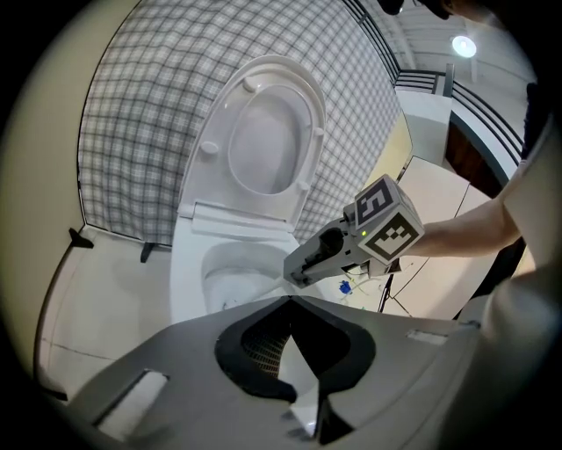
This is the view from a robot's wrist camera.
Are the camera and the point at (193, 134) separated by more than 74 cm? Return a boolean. False
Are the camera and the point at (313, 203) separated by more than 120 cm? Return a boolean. False
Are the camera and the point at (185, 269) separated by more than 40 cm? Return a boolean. False
